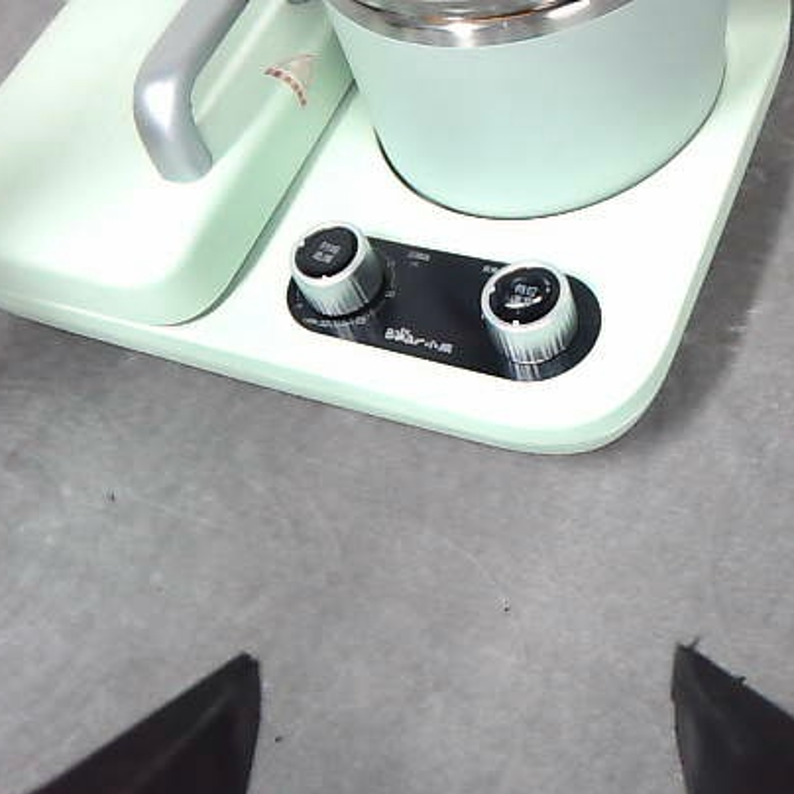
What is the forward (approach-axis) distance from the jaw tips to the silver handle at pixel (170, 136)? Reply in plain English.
The remaining forward travel before the fingers are even with the silver handle at pixel (170, 136) is 27.3 cm.
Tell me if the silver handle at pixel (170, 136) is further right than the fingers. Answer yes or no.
No.
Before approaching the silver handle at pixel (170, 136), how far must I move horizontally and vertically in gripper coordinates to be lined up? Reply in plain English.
The sideways and vertical offset from the gripper's axis to the silver handle at pixel (170, 136) is 11.7 cm left and 6.7 cm up.
